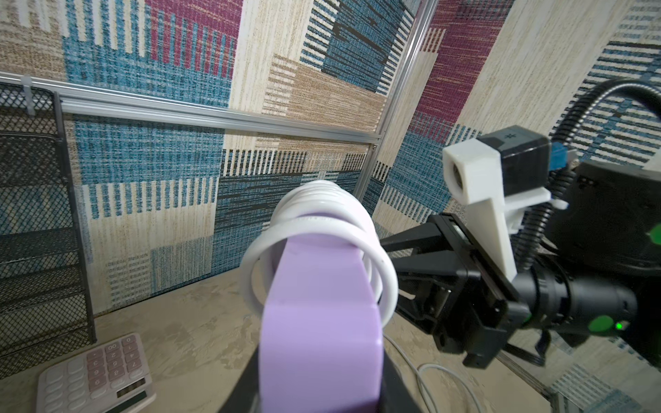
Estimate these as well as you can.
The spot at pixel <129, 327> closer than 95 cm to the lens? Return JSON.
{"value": true}
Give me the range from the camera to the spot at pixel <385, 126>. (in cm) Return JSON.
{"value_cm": 80.8}
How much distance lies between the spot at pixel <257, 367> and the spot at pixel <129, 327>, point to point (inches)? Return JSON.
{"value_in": 20.1}
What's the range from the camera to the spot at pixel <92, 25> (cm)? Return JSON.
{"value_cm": 26.6}
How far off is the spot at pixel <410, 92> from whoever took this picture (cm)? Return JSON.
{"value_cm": 76.2}
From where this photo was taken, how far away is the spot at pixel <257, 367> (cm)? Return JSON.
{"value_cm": 7.6}
